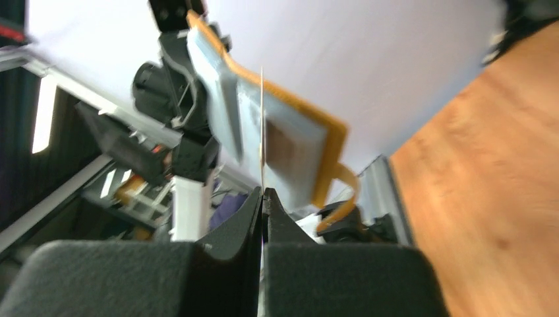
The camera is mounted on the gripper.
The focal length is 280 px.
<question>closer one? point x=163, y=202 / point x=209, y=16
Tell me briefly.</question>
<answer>Point x=209, y=16, by the look of it.</answer>
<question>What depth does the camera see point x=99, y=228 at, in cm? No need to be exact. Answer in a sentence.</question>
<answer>Point x=99, y=228 sits about 415 centimeters away.</answer>
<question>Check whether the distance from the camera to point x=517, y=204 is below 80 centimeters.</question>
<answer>yes</answer>
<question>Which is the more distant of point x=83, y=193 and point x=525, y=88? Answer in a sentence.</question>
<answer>That's point x=83, y=193.</answer>
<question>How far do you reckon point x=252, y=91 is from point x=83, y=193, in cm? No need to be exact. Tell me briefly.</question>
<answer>About 475 centimeters.</answer>
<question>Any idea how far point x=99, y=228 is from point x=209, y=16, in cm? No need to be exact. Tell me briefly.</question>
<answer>Best guess: 451 centimeters.</answer>
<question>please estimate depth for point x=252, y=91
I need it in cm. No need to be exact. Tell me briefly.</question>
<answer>Maybe 17 centimeters.</answer>
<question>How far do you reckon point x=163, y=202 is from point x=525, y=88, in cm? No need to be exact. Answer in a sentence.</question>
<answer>The distance is about 447 centimeters.</answer>
